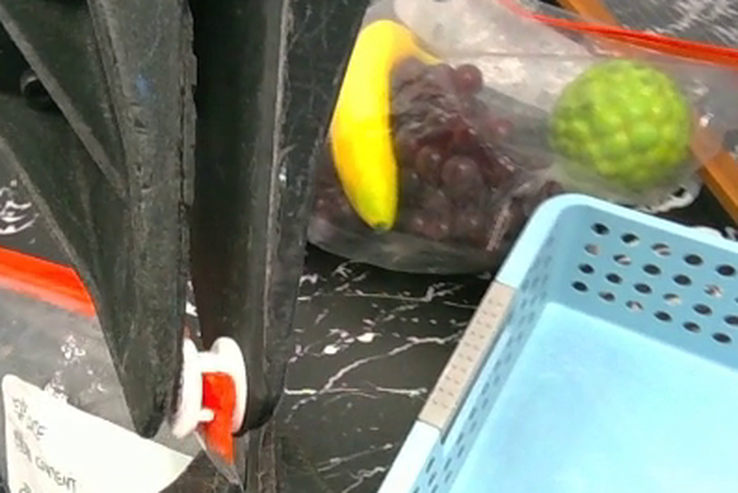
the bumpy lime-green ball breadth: 8 centimetres
